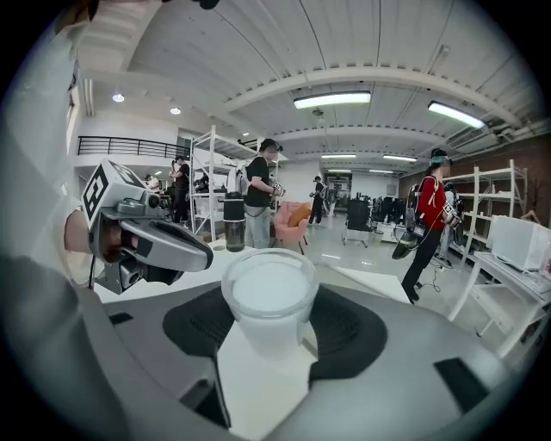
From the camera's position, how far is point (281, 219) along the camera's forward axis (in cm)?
267.8

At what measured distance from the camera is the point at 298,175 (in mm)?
5282

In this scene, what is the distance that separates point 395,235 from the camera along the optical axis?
260.9 centimetres

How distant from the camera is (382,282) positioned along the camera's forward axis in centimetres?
32.1

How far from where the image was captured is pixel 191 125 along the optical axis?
6066 millimetres

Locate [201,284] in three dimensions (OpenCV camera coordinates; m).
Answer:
(-0.218, 0.194, 0.331)

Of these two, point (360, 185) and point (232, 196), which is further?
point (360, 185)

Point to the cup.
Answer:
[270,296]

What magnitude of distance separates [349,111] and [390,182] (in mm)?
4189

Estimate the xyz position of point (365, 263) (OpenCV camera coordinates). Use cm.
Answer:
(150.1, 74.7, 184.2)

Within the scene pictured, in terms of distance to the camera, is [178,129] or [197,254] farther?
[178,129]

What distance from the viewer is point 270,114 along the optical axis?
8.676 feet

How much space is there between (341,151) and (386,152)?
181.0 centimetres

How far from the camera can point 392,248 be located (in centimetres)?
233.4

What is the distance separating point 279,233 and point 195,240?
2316mm

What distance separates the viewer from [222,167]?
1839 mm

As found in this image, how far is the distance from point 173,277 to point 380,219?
475.5cm

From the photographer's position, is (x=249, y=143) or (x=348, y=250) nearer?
(x=348, y=250)
